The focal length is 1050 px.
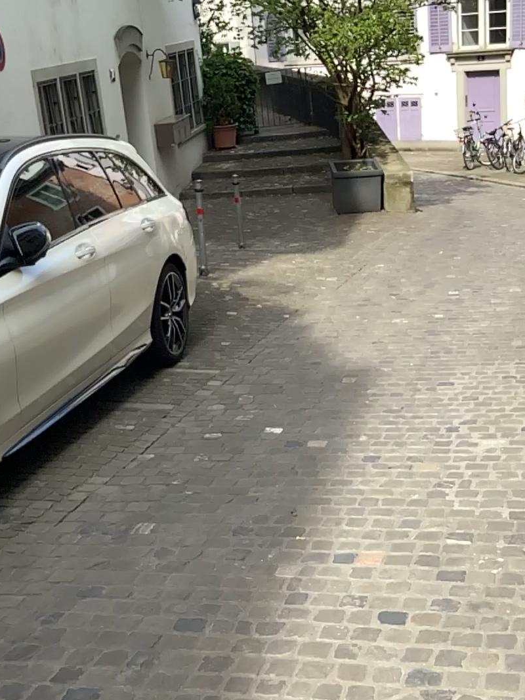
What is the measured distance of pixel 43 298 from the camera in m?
4.81

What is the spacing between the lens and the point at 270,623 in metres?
3.22

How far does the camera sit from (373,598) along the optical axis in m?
3.31

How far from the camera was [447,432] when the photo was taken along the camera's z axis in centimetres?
481

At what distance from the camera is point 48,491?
4599mm

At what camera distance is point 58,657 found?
3.14 metres

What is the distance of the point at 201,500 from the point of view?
14.2ft

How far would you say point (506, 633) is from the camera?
3.02m
